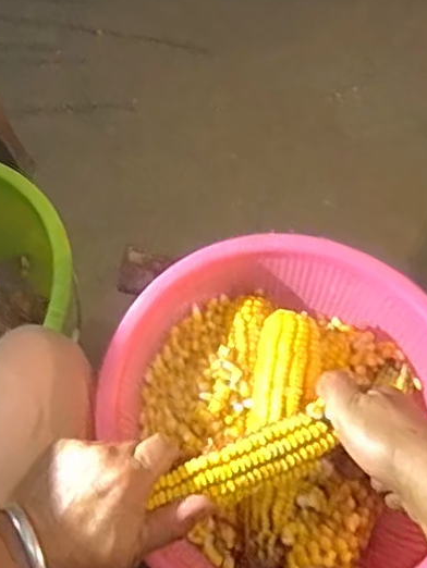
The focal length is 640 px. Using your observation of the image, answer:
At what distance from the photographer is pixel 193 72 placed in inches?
47.35

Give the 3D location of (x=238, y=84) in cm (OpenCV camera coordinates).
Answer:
(4.7, -38.1, 120.1)

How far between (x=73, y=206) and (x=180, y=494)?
0.805m

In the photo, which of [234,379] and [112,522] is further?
[234,379]

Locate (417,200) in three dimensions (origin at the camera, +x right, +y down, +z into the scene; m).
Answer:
(0.348, -0.147, 1.143)

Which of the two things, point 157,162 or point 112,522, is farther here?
point 157,162

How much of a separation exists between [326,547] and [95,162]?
831mm

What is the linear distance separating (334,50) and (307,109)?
14.4 centimetres

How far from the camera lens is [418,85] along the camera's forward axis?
3.921ft

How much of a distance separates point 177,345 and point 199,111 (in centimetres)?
71.9

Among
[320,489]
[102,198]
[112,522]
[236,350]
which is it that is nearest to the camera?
[112,522]

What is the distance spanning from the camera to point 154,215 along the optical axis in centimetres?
117.8

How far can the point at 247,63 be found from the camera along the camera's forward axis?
3.983 ft

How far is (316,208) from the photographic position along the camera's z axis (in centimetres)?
117.5

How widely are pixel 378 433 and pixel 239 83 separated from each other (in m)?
0.917

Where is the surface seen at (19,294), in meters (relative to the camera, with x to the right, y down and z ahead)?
(-0.284, 0.015, 0.923)

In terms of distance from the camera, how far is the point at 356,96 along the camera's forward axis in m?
1.193

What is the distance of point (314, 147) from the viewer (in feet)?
3.868

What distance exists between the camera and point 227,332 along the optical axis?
57.4 cm

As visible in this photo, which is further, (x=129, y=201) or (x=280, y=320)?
(x=129, y=201)

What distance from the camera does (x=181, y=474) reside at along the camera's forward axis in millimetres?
431

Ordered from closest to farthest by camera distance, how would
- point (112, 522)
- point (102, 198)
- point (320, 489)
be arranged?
point (112, 522) < point (320, 489) < point (102, 198)

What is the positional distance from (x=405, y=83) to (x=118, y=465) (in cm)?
101.2
